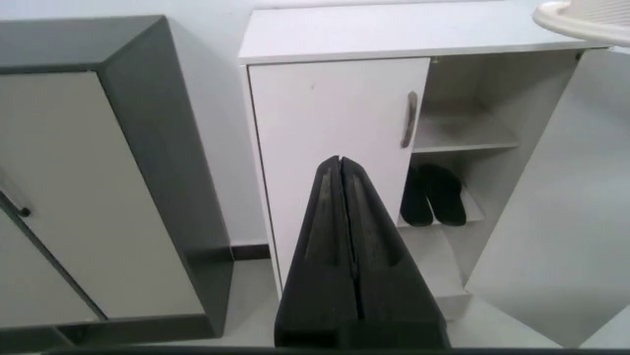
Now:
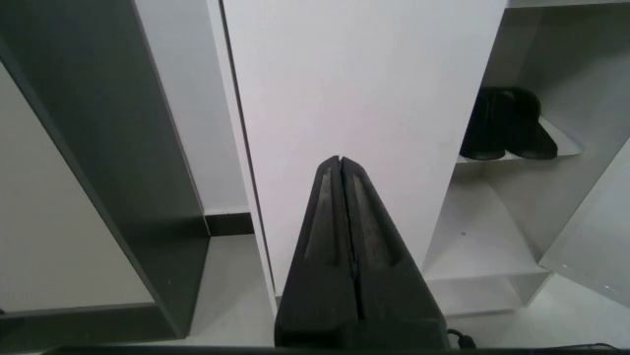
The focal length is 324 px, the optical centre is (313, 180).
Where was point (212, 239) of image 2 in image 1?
[235, 262]
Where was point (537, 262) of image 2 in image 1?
[464, 288]
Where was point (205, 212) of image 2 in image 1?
[231, 243]
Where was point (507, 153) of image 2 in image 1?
[435, 220]
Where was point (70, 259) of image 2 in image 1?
[157, 287]
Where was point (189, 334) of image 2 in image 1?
[223, 335]
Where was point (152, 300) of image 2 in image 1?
[203, 311]
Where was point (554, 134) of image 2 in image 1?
[471, 204]
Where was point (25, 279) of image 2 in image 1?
[127, 298]
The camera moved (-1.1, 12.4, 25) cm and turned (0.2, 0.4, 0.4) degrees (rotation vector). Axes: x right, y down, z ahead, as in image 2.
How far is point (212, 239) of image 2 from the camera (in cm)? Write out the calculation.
In image 1: (235, 262)
Lens distortion: small
With the camera's turn undone = (235, 262) rotated by (-0.2, -0.4, -0.4) degrees = (233, 264)
Disparity in y = 264 - 239 = 25 px
Pixels from centre = 264 - 180 = 84 px
Depth = (focal length * move down - pixels from centre * move ahead) / disparity = (324 * 12.4 - 84 * 25) / 25 = (4017.6 - 2100) / 25 = 1917.6 / 25 = 76.7 cm
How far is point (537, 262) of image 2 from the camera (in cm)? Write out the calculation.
In image 1: (464, 288)
Lens distortion: small
With the camera's turn undone = (464, 288) rotated by (-0.2, -0.4, -0.4) degrees = (462, 288)
Disparity in x = 462 - 537 = -75 px
Pixels from centre = 462 - 313 = 149 px
Depth = (focal length * move right - pixels from centre * move ahead) / disparity = (324 * (-1.1) - 149 * 25) / (-75) = (-356.4 - 3725) / (-75) = -4081.4 / (-75) = 54.4 cm
